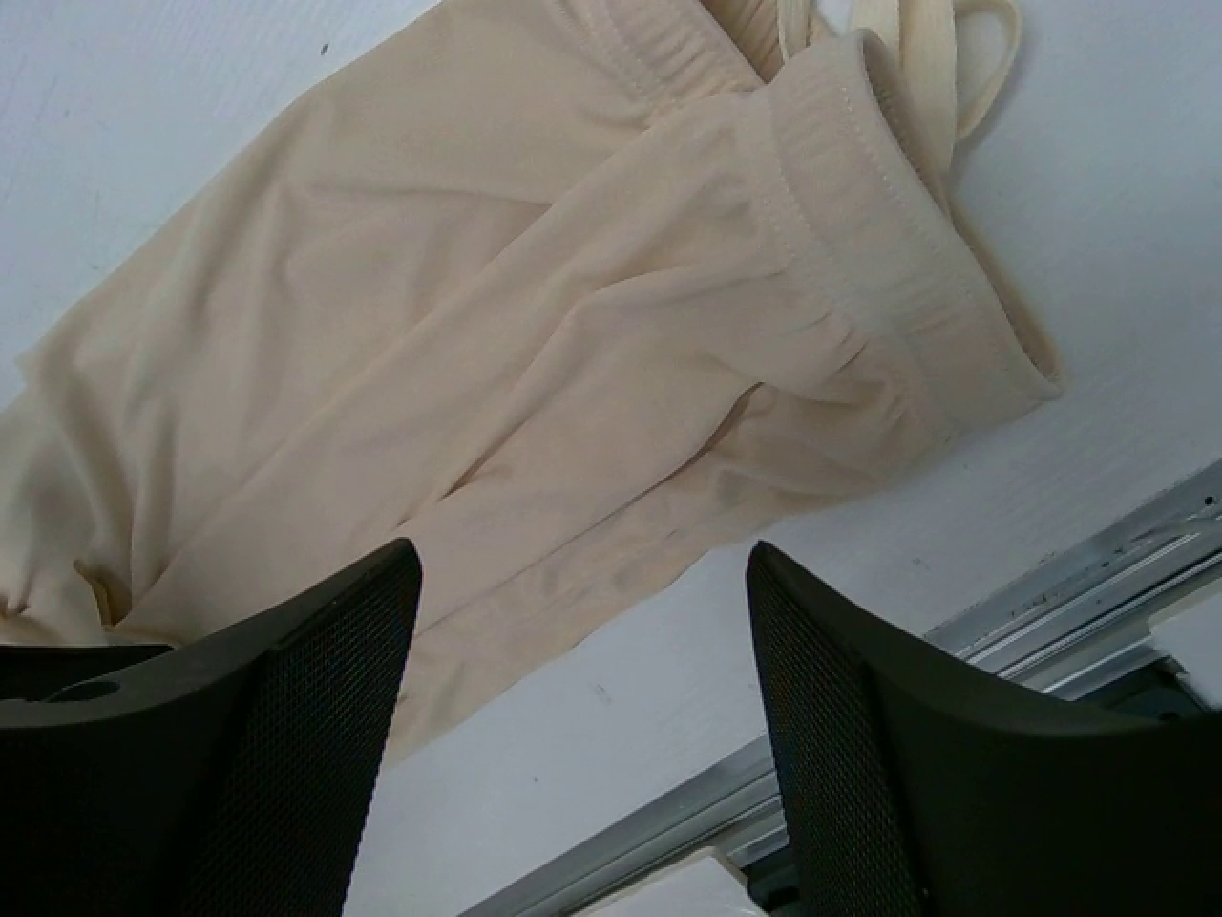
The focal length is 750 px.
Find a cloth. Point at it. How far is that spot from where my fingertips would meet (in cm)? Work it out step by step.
Where the fingertips would meet: pixel (579, 553), depth ~ 14.9 cm
Cloth: pixel (478, 306), depth ~ 26.9 cm
Ahead = object depth - fingertip depth = 26.9 - 14.9 = 12.0 cm
Right of the fingertips ~ -4.2 cm
Down from the fingertips ~ -7.5 cm
Total distance = sqrt(ahead**2 + right**2 + down**2) = sqrt(12.0**2 + (-4.2)**2 + (-7.5)**2) = 14.8 cm
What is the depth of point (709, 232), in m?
0.207
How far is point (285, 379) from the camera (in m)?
0.304
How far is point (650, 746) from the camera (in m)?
0.334
